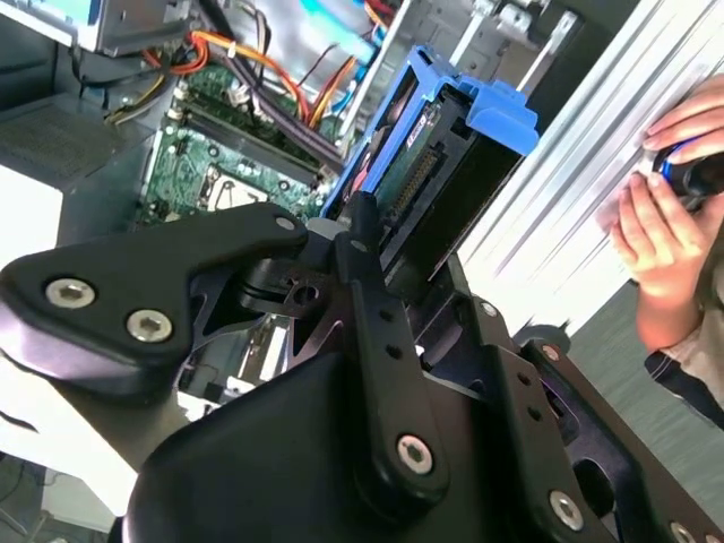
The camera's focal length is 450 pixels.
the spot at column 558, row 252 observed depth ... 49.2 cm
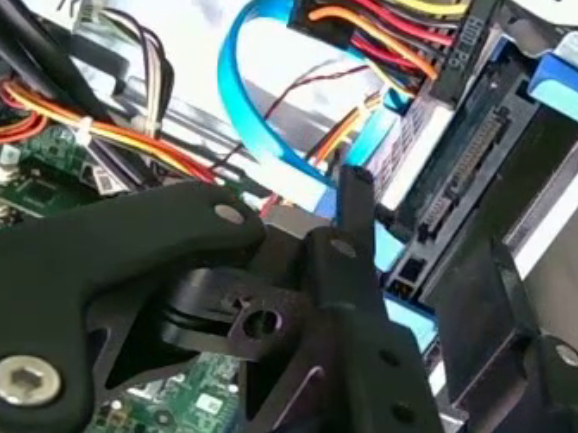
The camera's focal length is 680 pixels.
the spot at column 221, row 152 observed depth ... 34.1 cm
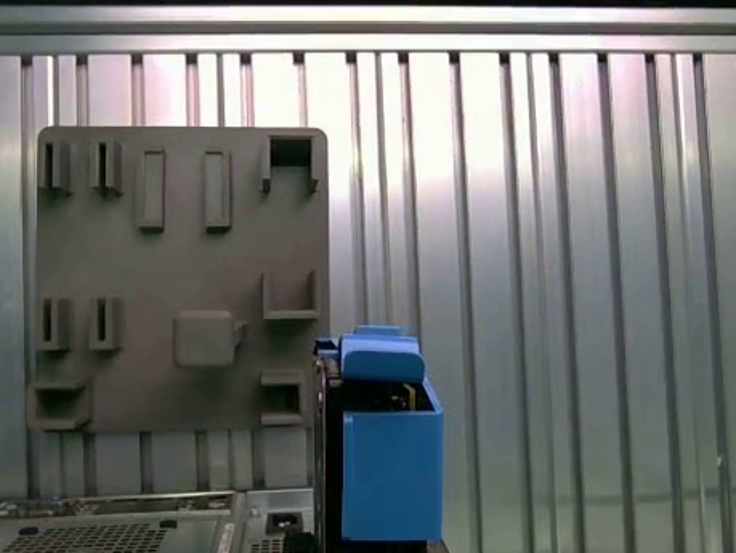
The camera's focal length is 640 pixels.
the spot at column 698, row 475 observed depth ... 49.8 cm
